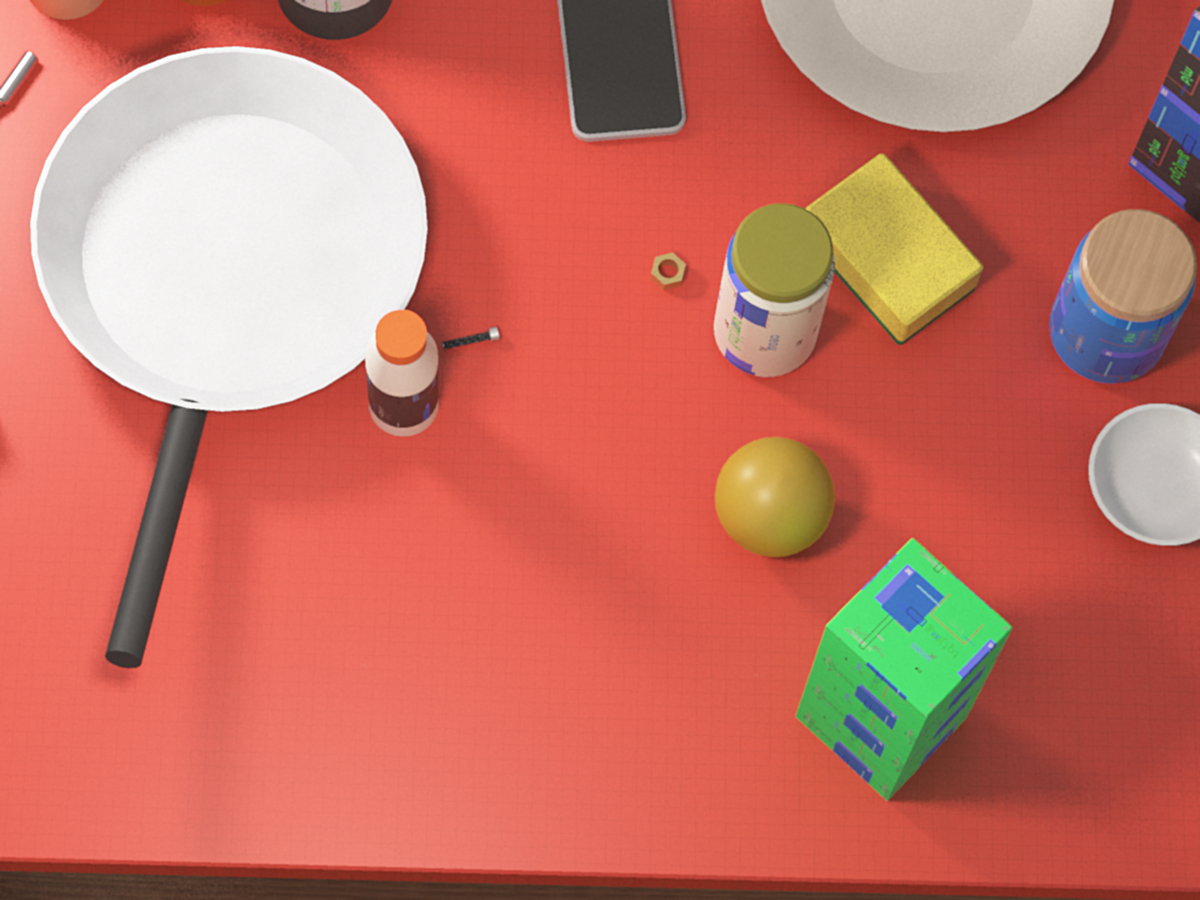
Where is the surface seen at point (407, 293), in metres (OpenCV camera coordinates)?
(-0.116, -0.095, 2.148)

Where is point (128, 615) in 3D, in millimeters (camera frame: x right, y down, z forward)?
(-272, 95, 2046)

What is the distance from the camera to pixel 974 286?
2.200 metres

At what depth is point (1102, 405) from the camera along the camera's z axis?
218.8 cm

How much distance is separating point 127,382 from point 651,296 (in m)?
0.329

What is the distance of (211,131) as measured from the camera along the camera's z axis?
222.3 centimetres

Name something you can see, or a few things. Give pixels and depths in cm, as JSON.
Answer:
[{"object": "box", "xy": [900, 668], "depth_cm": 192.9}, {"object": "bottle", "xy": [402, 374], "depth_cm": 207.7}]

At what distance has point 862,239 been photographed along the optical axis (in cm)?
217.9

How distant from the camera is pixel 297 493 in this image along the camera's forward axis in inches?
84.64

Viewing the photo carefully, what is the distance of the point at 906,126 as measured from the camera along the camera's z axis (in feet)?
7.290

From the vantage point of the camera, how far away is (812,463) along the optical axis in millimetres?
2102

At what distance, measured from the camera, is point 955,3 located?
2.272 meters

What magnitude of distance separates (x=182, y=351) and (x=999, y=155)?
1.732 ft

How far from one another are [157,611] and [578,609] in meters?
0.252

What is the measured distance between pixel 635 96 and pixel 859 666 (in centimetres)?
46.5
